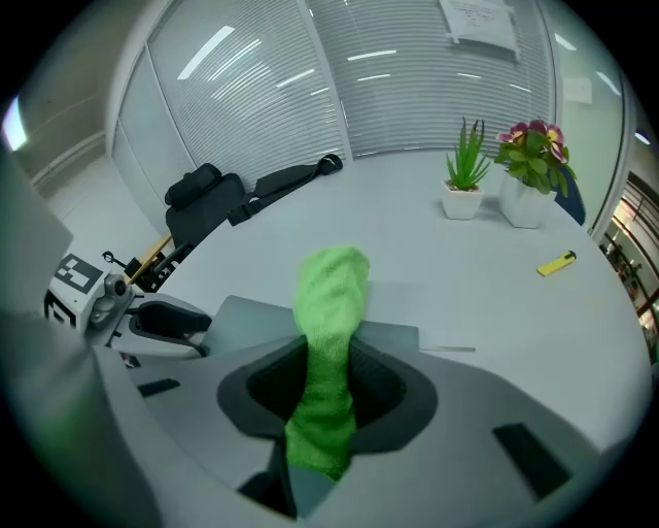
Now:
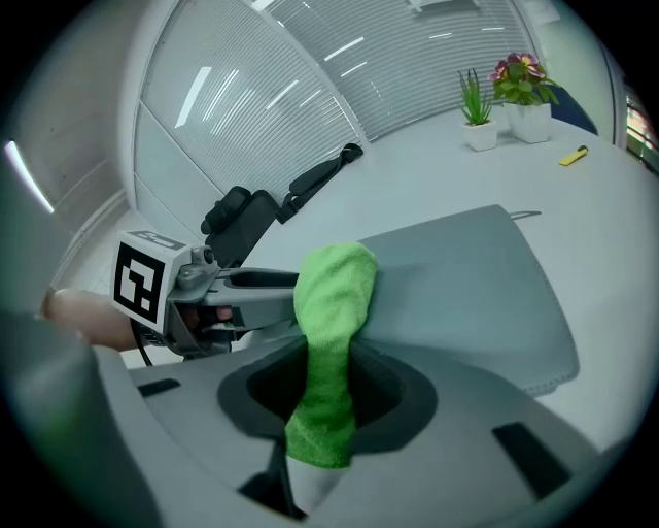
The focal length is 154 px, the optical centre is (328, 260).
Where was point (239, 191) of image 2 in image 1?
[210, 169]
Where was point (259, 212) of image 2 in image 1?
[226, 197]
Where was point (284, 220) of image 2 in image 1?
[235, 222]
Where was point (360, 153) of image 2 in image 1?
[339, 167]
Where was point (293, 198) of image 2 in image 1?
[252, 200]
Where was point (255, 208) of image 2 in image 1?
[223, 192]
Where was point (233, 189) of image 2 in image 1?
[205, 165]
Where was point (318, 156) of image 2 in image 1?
[299, 156]
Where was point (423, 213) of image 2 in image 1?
hidden
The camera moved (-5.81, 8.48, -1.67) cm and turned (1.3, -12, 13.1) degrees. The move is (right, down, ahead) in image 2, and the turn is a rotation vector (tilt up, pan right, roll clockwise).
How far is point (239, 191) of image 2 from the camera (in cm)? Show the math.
Same point in image 1: (210, 169)
Lens distortion: too large to triangulate
Estimated depth ≈ 89.1 cm
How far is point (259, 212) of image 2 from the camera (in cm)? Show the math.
Same point in image 1: (226, 197)
Lens distortion: too large to triangulate
Estimated depth ≈ 96.5 cm
